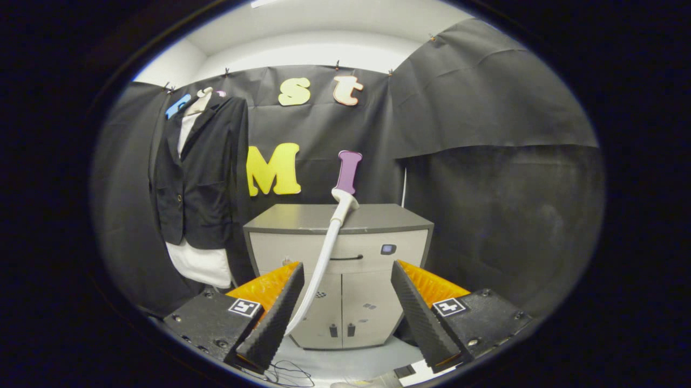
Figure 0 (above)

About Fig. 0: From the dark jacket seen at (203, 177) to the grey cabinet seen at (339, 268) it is 20.9in.
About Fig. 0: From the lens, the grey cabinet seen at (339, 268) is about 17.3in away.
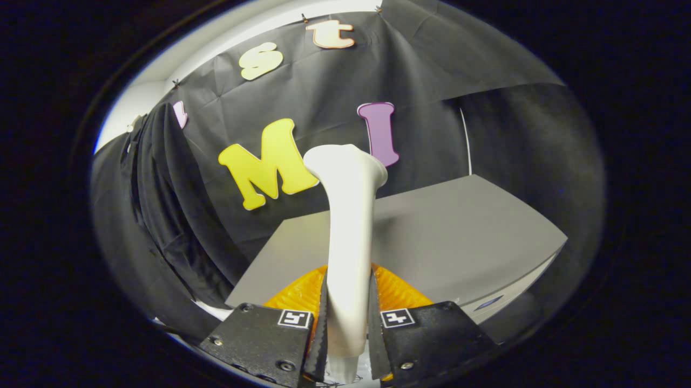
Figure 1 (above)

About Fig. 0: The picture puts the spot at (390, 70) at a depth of 33.2in.
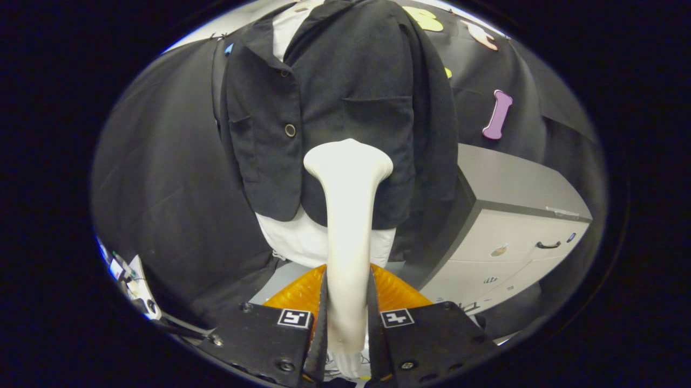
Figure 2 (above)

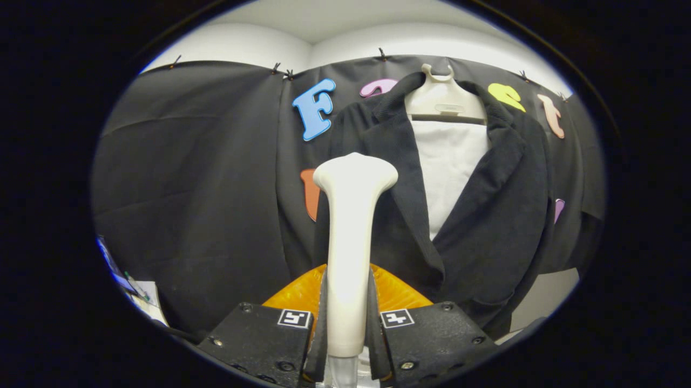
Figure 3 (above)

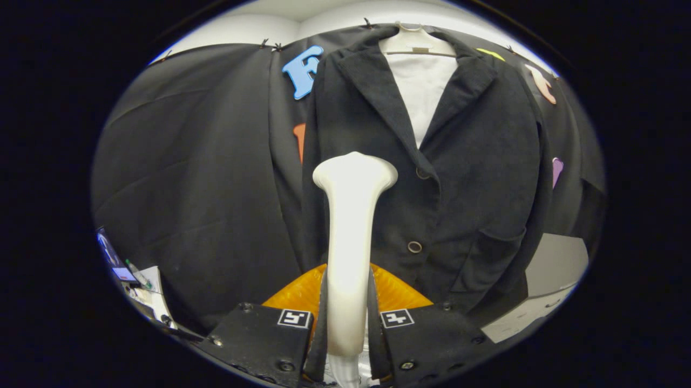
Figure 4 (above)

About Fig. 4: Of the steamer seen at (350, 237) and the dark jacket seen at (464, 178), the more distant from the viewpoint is the dark jacket.
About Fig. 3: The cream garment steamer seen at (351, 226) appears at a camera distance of 5.1in.
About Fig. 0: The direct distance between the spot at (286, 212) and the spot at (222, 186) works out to 9.8in.
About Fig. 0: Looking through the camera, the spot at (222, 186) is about 16.8in away.
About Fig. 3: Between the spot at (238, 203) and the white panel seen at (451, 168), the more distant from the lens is the spot at (238, 203).
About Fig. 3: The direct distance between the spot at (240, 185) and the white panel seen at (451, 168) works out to 30.6in.
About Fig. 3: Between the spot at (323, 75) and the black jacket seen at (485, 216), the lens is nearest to the black jacket seen at (485, 216).
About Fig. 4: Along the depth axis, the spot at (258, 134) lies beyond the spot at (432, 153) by 20.3in.
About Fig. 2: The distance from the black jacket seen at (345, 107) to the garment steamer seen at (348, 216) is 6.9in.
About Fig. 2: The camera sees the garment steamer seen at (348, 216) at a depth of 5.3in.
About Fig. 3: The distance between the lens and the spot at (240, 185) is 26.2in.
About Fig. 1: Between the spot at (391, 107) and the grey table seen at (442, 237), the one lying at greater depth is the spot at (391, 107).
